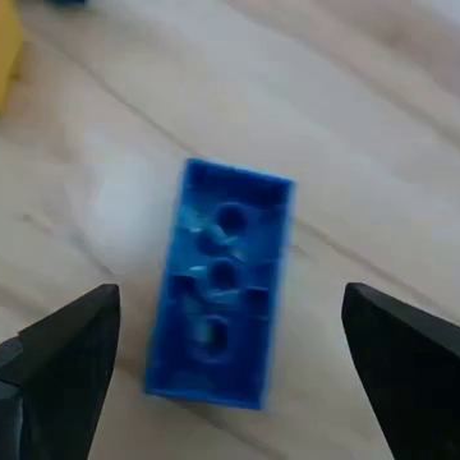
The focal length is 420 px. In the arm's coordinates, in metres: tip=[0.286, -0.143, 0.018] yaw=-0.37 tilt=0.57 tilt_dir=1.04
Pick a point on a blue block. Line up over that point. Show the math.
Blue block: pixel (207, 362)
Going straight down, the gripper lands at: (226, 303)
Offset right in the picture ~ -0.005 m
Offset up in the picture ~ -0.017 m
Picture right, in the arm's axes = (cos(yaw), sin(yaw)) = (cos(-0.37), sin(-0.37)) = (0.932, -0.362)
Picture up, in the arm's axes = (-sin(yaw), cos(yaw)) = (0.362, 0.932)
Move = offset right * picture right + offset up * picture up = -0.005 * (0.932, -0.362) + (-0.017) * (0.362, 0.932) = (-0.011, -0.014) m
Target = tip + move = (0.286, -0.143) + (-0.011, -0.014) = (0.275, -0.157) m
Length of the move = sqrt((-0.011)**2 + (-0.014)**2) = 0.018 m
Lined up to begin with (within 0.02 m)? 0.018 < 0.02, so yes
